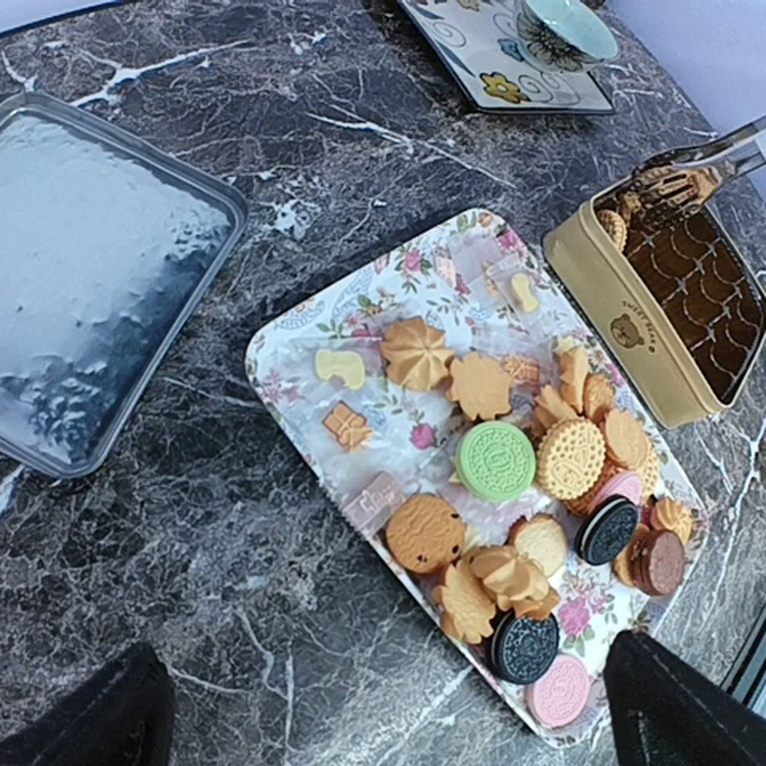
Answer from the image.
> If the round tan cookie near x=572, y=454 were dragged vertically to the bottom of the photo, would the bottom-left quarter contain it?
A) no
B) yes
A
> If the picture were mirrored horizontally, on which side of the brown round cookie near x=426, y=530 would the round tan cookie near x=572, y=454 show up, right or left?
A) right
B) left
B
